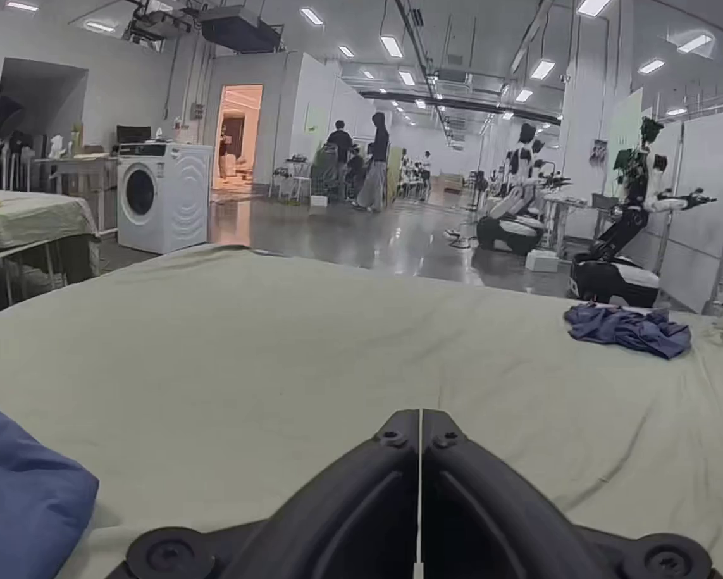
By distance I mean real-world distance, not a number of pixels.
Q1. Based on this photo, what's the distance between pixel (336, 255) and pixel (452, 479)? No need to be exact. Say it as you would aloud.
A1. Eleven feet

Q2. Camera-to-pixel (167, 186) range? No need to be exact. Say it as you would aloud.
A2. Eight feet

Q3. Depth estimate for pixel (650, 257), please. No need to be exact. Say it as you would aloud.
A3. Ten feet

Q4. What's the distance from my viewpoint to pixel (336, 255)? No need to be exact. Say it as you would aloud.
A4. Eleven feet

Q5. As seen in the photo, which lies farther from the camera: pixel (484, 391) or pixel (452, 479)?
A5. Pixel (484, 391)

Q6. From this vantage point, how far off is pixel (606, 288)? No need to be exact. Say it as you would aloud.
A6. Seven feet

